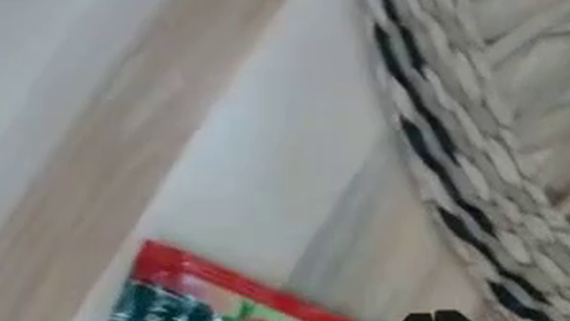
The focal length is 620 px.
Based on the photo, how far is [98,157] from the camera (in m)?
0.180

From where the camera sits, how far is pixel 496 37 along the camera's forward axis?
0.573ft

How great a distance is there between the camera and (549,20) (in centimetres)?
17.5

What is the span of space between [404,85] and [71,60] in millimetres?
91

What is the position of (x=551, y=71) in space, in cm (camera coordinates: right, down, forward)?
(7.7, -2.6, 17.4)

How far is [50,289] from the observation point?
17.8cm

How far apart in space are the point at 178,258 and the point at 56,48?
0.065 metres

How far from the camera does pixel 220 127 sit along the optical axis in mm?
179

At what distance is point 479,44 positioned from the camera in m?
0.174

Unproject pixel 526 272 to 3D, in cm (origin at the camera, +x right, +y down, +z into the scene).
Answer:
(7.0, 3.2, 16.9)

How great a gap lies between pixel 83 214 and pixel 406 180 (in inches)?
3.54

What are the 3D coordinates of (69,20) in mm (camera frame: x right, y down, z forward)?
(-57, -37, 183)

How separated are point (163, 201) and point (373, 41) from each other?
0.242ft

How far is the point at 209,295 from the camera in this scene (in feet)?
0.570

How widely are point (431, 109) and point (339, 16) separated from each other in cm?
3.7

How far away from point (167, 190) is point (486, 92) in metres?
0.094

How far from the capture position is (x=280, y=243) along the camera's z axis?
0.176 metres

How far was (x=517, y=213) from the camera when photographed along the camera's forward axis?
170mm
